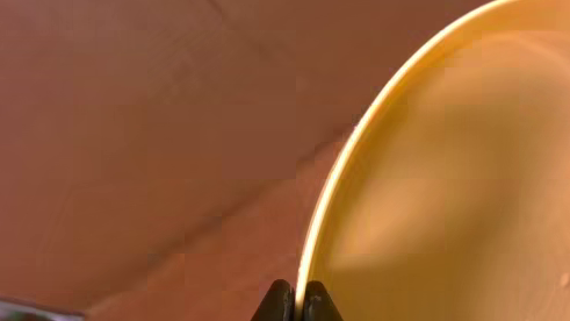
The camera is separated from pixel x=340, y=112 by 58 centimeters.
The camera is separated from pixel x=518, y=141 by 13 centimeters.
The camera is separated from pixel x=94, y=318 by 82 centimeters.
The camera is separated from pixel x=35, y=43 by 45 centimeters.
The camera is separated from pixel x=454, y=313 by 13 centimeters.
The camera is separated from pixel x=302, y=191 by 60 centimeters.
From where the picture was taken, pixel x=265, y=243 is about 59 centimeters away.
